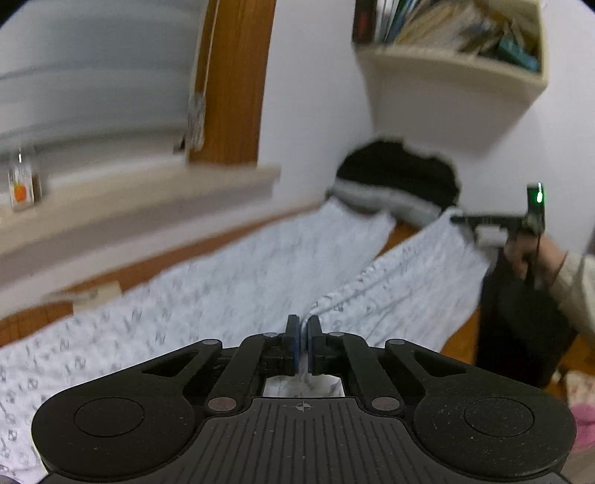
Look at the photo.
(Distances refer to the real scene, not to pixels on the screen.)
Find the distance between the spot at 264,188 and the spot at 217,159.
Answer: 0.128 m.
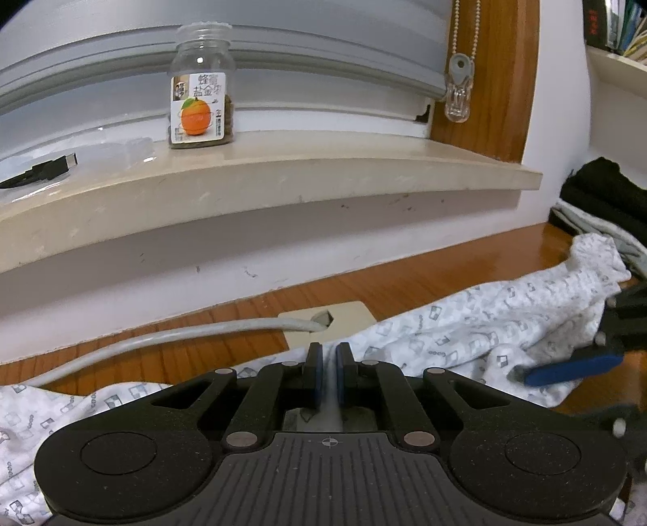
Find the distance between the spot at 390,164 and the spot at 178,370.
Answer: 0.182 m.
